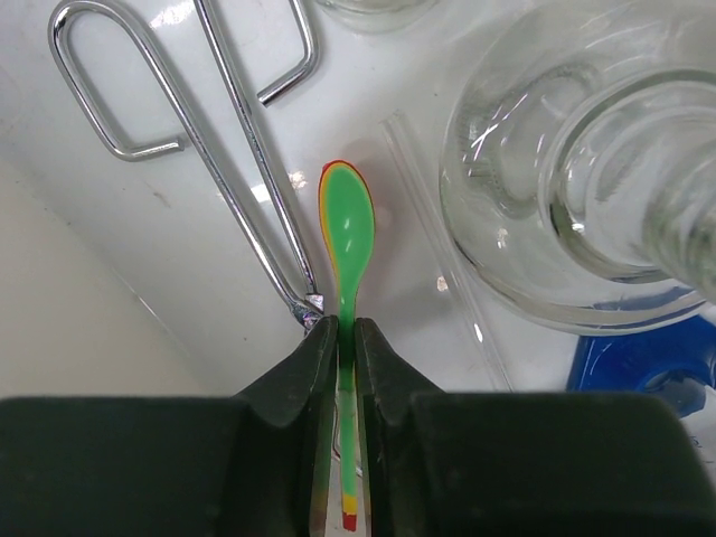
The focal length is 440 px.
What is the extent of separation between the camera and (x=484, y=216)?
10.2cm

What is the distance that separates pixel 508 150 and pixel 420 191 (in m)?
0.053

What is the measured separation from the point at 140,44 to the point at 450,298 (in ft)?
0.428

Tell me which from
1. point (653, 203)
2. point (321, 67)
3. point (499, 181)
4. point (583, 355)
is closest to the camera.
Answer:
point (653, 203)

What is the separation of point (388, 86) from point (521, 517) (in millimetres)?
128

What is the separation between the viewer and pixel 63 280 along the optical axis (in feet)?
0.555

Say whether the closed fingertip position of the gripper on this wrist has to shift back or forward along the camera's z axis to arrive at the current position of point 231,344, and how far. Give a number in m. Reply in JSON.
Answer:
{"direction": "forward", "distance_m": 0.025}

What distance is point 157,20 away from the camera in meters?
0.131

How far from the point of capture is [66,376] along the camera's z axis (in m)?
0.187

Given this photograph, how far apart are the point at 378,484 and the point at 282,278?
0.349 ft

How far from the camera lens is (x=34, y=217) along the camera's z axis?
160 mm

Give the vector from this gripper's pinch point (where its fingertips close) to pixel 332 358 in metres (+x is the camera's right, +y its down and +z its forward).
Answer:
(-0.003, 0.005, -0.029)

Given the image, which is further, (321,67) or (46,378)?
(46,378)

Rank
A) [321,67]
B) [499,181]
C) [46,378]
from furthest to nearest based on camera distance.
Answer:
[46,378] > [321,67] > [499,181]

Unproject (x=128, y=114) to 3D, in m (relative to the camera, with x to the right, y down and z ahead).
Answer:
(-0.074, -0.052, 0.143)

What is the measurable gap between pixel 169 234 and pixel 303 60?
3.01 inches

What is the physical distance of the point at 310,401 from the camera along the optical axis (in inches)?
3.07

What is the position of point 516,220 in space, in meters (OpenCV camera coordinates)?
(0.036, -0.012, 0.097)

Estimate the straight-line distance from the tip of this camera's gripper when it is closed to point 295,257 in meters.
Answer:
0.030

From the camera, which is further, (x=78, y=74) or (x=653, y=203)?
(x=78, y=74)

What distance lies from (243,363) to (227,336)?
0.044ft

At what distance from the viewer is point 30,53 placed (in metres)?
0.138

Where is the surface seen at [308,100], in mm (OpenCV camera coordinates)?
(-14, -54, 137)

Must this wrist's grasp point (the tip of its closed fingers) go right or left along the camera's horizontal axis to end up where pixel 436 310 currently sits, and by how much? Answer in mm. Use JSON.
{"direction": "right", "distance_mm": 33}

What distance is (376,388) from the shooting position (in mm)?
84

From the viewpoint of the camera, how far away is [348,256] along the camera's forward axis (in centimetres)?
13.0
